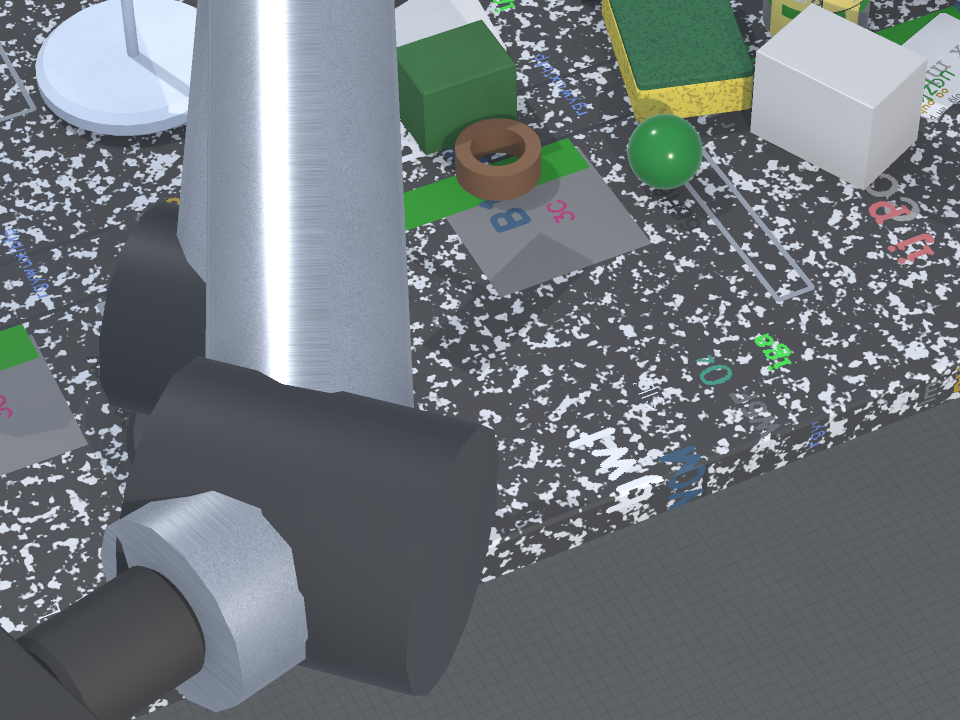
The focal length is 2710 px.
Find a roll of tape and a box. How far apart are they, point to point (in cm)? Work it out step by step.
Roll of tape: at (498, 176), depth ~ 153.7 cm
Box: at (837, 95), depth ~ 151.8 cm
Difference across the image ~ 19.5 cm
Depth difference = 153.7 - 151.8 = 1.9 cm
Distance = sqrt(difference across the image**2 + depth difference**2) = sqrt(19.5**2 + 1.9**2) = 19.6 cm
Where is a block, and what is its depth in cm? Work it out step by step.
Position in the image: (454, 84)
Opposite edges: (438, 34), (469, 125)
Size in the image = sqrt((469 - 438)**2 + (125 - 34)**2) = 96 px
Real size ~ 5.6 cm
Distance = focal length * real size / size in the image = 2710 * 5.6 / 96 = 158.1 cm
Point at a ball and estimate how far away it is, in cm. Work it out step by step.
Position in the image: (665, 151)
Opposite edges: (628, 151), (702, 151)
Size in the image = 702 - 628 = 74 px
Real size ~ 4.2 cm
Distance = focal length * real size / size in the image = 2710 * 4.2 / 74 = 153.8 cm
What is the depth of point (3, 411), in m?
1.45
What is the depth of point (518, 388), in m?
1.45
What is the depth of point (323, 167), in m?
1.09
